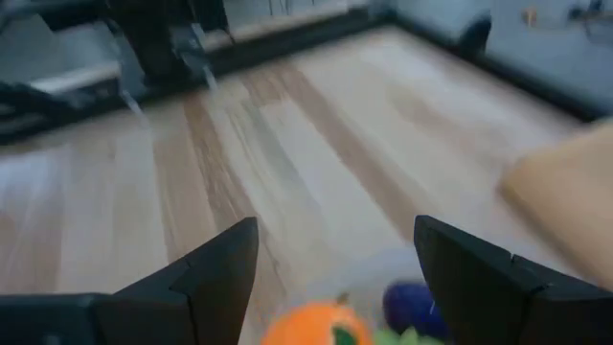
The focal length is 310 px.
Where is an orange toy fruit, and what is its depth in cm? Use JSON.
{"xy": [322, 324], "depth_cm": 12.3}
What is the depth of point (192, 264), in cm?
7.0
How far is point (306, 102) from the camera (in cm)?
38.8
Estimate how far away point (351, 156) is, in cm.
31.1
